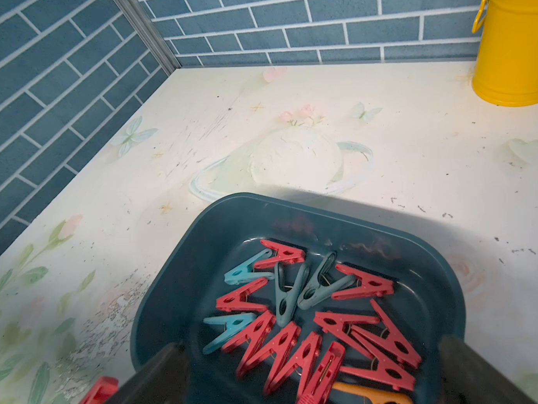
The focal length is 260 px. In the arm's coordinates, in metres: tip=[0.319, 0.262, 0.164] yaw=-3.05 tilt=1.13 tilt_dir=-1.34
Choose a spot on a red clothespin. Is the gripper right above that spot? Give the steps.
Red clothespin: pixel (376, 286)
Going straight down, the gripper lands at: (360, 385)
Gap right in the image ≈ 0.023 m
Gap up in the image ≈ 0.070 m
Image right, in the arm's axes = (cos(yaw), sin(yaw)) = (cos(-3.05), sin(-3.05)) = (-0.996, -0.091)
Image up, in the arm's axes = (-sin(yaw), cos(yaw)) = (0.091, -0.996)
Move = gap right * image right + gap up * image up = 0.023 * (-0.996, -0.091) + 0.070 * (0.091, -0.996) = (-0.017, -0.072) m
Target = tip + move = (0.319, 0.262) + (-0.017, -0.072) = (0.302, 0.190) m
Distance to move = sqrt((-0.017)^2 + (-0.072)^2) = 0.074 m
Lined up (within 0.02 m)? 0.074 >= 0.02, so no
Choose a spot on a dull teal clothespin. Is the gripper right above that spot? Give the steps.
Dull teal clothespin: pixel (234, 322)
Going straight down, the gripper lands at: (360, 385)
Gap right in the image ≈ -0.119 m
Gap up in the image ≈ 0.050 m
Image right, in the arm's axes = (cos(yaw), sin(yaw)) = (cos(-3.05), sin(-3.05)) = (-0.996, -0.091)
Image up, in the arm's axes = (-sin(yaw), cos(yaw)) = (0.091, -0.996)
Move = gap right * image right + gap up * image up = -0.119 * (-0.996, -0.091) + 0.050 * (0.091, -0.996) = (0.123, -0.039) m
Target = tip + move = (0.319, 0.262) + (0.123, -0.039) = (0.442, 0.223) m
Distance to move = sqrt(0.123^2 + (-0.039)^2) = 0.129 m
Lined up (within 0.02 m)? 0.129 >= 0.02, so no
